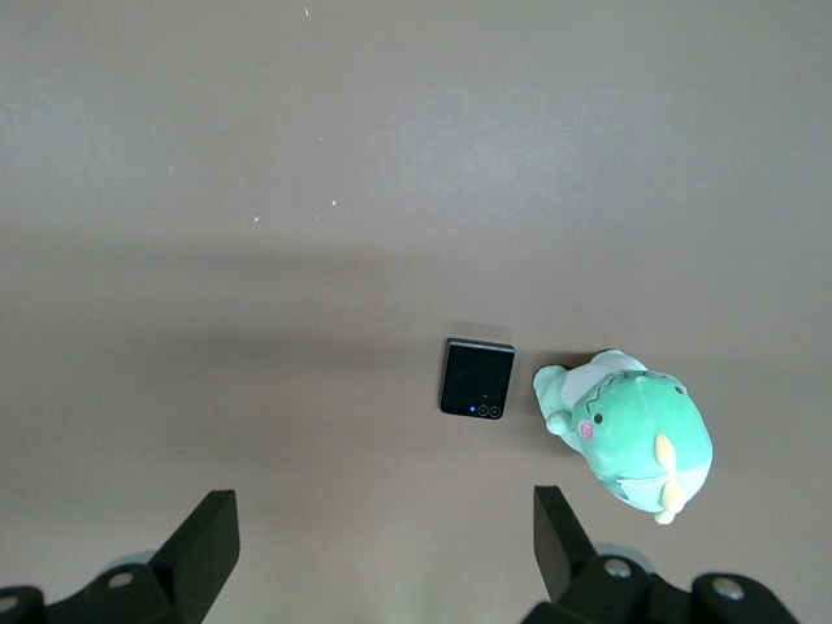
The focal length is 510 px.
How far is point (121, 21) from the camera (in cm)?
47.3
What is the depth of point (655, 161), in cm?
50.1
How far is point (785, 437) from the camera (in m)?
0.568
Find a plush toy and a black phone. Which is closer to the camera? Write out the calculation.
Plush toy: at (631, 436), depth ≈ 38.2 cm
Black phone: at (479, 378), depth ≈ 54.3 cm
Comparison: 38.2 < 54.3
Answer: plush toy
